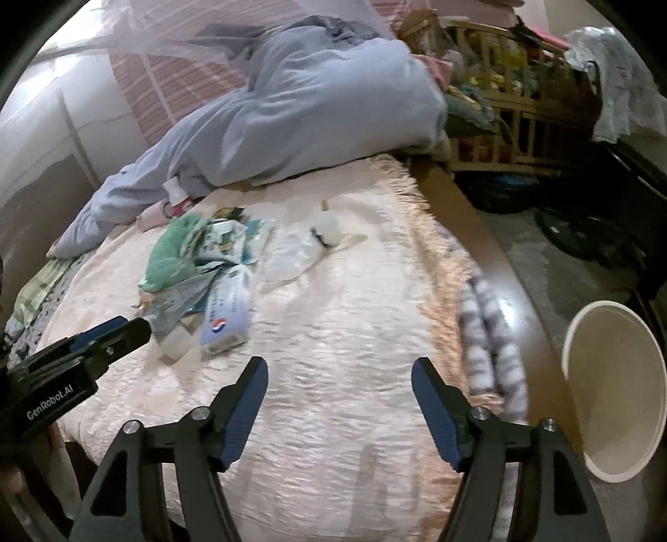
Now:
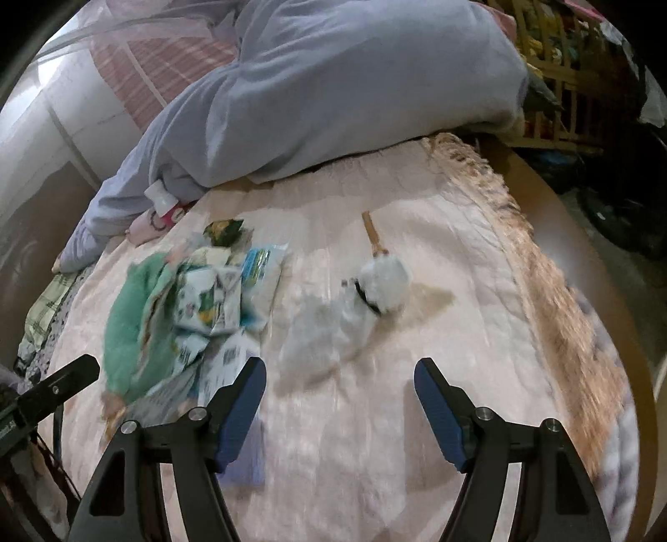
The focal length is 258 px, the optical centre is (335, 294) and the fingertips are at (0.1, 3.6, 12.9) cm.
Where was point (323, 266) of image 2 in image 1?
[297, 230]
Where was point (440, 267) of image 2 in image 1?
[362, 224]
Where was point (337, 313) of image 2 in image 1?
[302, 248]
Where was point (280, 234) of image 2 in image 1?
[269, 216]
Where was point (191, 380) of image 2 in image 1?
[206, 288]
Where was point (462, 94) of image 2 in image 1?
[391, 128]
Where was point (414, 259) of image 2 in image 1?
[349, 221]
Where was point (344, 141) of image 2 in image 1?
[315, 158]
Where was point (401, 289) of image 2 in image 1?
[339, 234]
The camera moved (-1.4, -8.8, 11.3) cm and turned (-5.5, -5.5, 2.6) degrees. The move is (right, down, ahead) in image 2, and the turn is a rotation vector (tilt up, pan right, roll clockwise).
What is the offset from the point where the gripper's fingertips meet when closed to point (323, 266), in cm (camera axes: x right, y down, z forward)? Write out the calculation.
Match in image 1: (297, 230)
Lens distortion: small
With the camera's turn undone = (297, 230) rotated by (5.5, 5.5, -2.6) degrees = (318, 205)
Shift in y = 205 − 266 = -61 px
Pixels from centre = 205 − 294 = -89 px
Depth = (focal length × move down − pixels from centre × move ahead) / shift = (258 × (-8.8) − (-89) × 11.3) / (-61) = (-2270.4 − (-1005.7)) / (-61) = -1264.7 / (-61) = 20.7 cm
Right of the camera = (x − centre x) × depth / focal length = (323 − 335) × 20.7 / 258 = -1.0 cm
Down from the camera = (y − centre y) × depth / focal length = (266 − 294) × 20.7 / 258 = -2.2 cm
Offset = (right, down, depth) − fingertips = (-1.0, -2.2, 20.7) − (0.1, 3.6, 12.9) = (-1.1, -5.8, 7.8) cm
Would the fingertips close on that exact spot? no
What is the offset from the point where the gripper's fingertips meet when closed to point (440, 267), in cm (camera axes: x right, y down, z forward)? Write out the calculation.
Match in image 1: (362, 224)
Lens distortion: small
With the camera's turn undone = (362, 224) rotated by (5.5, 5.5, -2.6) degrees = (385, 194)
Shift in y = 194 − 267 = -73 px
Pixels from centre = 194 − 294 = -100 px
Depth = (focal length × move down − pixels from centre × move ahead) / shift = (258 × (-8.8) − (-100) × 11.3) / (-73) = (-2270.4 − (-1130)) / (-73) = -1140.4 / (-73) = 15.6 cm
Right of the camera ≈ 6.8 cm
Down from the camera ≈ -1.8 cm
Offset = (right, down, depth) − fingertips = (6.8, -1.8, 15.6) − (0.1, 3.6, 12.9) = (6.7, -5.4, 2.7) cm
Would the fingertips close on that exact spot? no
